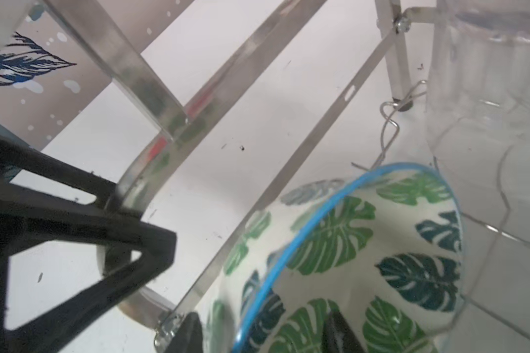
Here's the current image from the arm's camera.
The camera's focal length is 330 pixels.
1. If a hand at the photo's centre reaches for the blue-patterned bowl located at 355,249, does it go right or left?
right
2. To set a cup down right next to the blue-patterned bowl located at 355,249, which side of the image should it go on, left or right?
right
